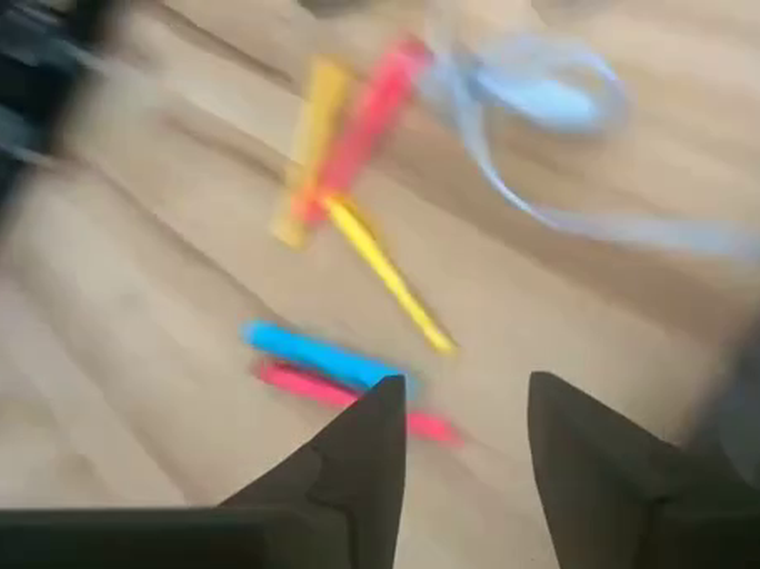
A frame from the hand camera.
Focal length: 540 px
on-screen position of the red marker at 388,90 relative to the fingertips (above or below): above
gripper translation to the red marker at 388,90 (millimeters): 31 left, 62 up and 281 forward
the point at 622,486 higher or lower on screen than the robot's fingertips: lower
